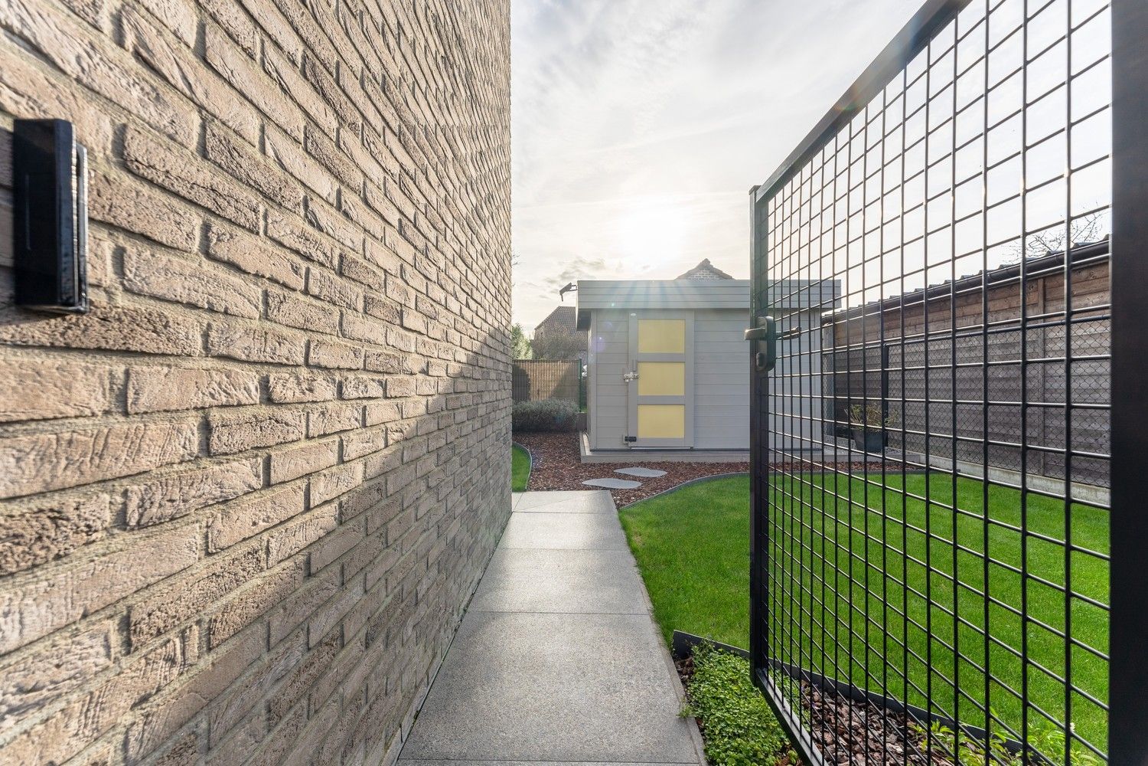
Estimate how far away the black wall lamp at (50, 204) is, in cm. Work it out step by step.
Endpoints: (50, 119), (50, 311)
Physical size ≈ 22.8 cm
Size in pixels = 311 - 119 = 192 px
Focal length ≈ 490 px
Depth = focal length × physical size / size in pixels = 490 × 22.8 / 192 = 58.2 cm
